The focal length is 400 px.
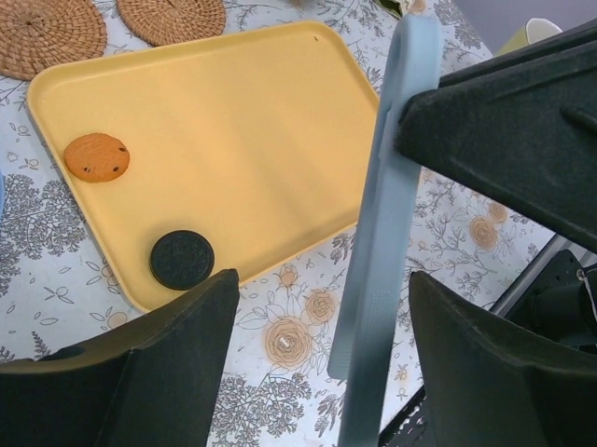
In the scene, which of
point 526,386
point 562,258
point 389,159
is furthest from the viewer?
point 562,258

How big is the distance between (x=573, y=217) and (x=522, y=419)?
51 millimetres

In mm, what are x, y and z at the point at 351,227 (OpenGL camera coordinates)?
(51, -4, -386)

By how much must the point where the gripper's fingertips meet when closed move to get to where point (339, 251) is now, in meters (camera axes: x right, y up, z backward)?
(0.028, -0.006, -0.223)

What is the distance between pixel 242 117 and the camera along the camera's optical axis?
382 mm

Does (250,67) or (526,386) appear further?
(250,67)

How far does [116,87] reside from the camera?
0.350 meters

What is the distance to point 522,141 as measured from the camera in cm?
8.4

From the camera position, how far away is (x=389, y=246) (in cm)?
10.3

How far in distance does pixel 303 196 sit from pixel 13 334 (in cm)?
23.7

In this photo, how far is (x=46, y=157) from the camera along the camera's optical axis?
31.6 centimetres

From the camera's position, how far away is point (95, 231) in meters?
0.297

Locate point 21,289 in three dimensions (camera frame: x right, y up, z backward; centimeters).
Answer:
(-18.6, -4.4, -28.3)

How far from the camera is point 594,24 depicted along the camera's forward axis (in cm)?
10.4

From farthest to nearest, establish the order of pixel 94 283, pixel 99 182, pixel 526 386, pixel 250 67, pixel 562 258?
pixel 562 258 > pixel 250 67 > pixel 99 182 > pixel 94 283 > pixel 526 386

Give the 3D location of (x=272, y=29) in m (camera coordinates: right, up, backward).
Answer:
(-0.026, 0.201, -0.419)

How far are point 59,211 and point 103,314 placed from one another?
0.083m

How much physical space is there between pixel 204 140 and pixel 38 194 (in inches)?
5.16

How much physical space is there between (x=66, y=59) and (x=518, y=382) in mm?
393

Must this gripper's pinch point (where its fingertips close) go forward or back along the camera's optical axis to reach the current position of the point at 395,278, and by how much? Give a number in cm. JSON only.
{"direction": "back", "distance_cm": 4.3}

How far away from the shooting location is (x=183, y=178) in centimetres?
34.3

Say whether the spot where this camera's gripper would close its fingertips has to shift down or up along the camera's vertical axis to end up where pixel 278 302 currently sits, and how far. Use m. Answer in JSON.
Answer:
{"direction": "down", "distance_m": 0.046}

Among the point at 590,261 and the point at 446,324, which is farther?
the point at 590,261

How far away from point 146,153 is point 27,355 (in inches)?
6.58

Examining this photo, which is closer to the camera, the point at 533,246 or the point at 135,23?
the point at 135,23

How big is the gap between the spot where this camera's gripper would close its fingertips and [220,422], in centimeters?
20.2

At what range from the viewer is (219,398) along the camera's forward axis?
0.980 feet
